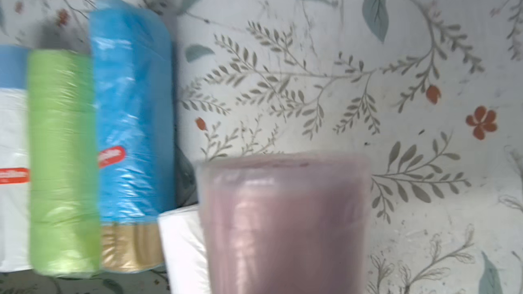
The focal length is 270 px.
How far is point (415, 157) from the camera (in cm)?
16.7
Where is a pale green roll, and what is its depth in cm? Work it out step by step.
Position in the image: (62, 113)
Opposite edges: (30, 164), (97, 163)
Apparent size = sqrt((97 - 30)^2 + (164 - 163)^2) = 67 px
True size ≈ 4.4 cm
Depth = focal length * true size / apparent size = 270 * 4.4 / 67 = 17.7 cm
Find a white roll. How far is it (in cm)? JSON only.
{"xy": [181, 231], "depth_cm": 15.7}
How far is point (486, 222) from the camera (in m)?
0.159
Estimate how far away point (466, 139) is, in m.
0.161
